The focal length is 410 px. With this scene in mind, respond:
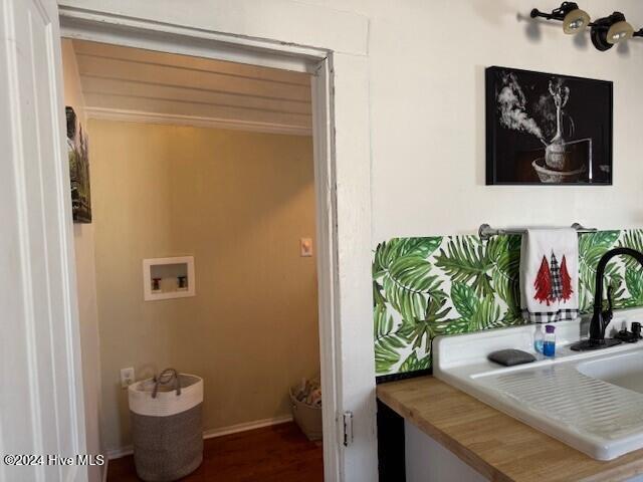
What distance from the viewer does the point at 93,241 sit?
7.40 feet

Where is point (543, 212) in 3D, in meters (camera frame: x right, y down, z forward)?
(0.74, -0.10, 1.36)

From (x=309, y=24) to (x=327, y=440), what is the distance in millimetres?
1145

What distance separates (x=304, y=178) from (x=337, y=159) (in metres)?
1.68

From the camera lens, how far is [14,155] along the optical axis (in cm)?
55

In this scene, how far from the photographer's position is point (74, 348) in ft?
2.64

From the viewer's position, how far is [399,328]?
1.18 meters

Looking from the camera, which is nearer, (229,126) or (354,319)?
(354,319)

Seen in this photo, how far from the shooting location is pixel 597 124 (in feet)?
4.60

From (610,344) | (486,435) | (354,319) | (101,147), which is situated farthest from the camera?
(101,147)

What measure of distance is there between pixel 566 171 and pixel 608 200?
0.85 ft

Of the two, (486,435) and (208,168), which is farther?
(208,168)

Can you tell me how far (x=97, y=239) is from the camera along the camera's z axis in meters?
2.28

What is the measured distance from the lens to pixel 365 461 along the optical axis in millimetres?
1146

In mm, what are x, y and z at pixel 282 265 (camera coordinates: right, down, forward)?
(-257, 164, 2717)

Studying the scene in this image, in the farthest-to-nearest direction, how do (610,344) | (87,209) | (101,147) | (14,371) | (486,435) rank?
1. (101,147)
2. (87,209)
3. (610,344)
4. (486,435)
5. (14,371)

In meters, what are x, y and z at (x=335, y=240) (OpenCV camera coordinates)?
(0.04, 0.00, 1.11)

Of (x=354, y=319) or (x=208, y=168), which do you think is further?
(x=208, y=168)

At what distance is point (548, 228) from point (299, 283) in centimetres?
172

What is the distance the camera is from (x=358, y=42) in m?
1.10

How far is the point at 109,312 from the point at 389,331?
5.98 feet

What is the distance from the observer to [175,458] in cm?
214

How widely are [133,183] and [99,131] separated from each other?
322 millimetres
